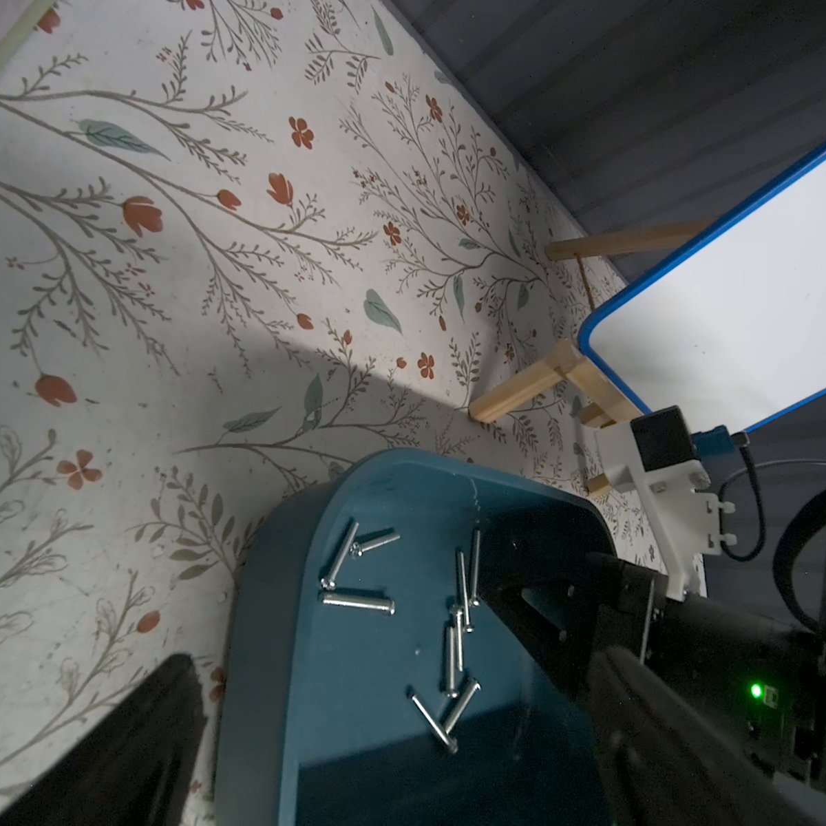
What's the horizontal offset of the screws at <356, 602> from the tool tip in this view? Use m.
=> 0.016 left
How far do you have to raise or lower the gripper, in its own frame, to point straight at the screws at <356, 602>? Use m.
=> 0.084 down
